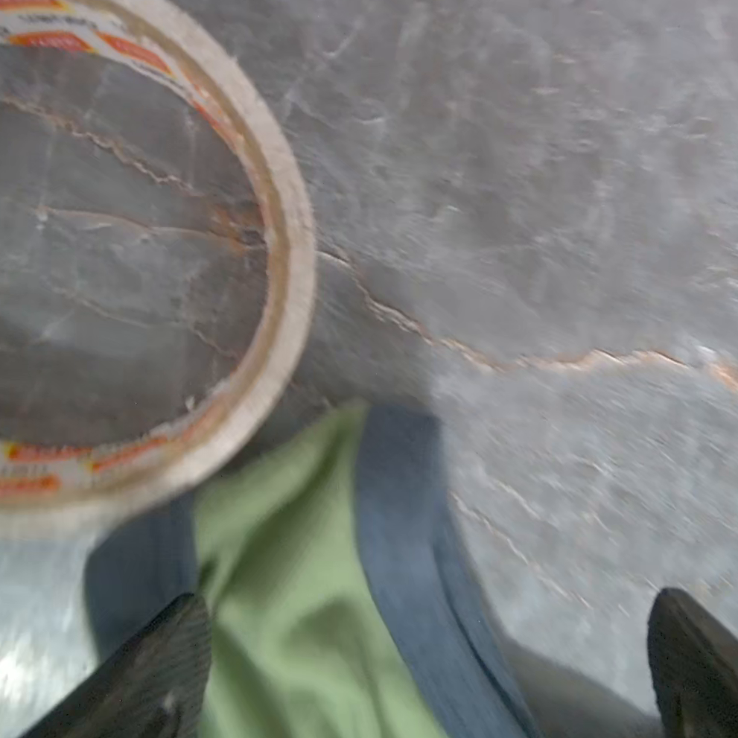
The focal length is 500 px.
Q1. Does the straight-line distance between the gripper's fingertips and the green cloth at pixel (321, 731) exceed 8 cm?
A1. no

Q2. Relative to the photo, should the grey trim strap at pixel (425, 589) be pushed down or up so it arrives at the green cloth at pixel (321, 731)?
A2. down

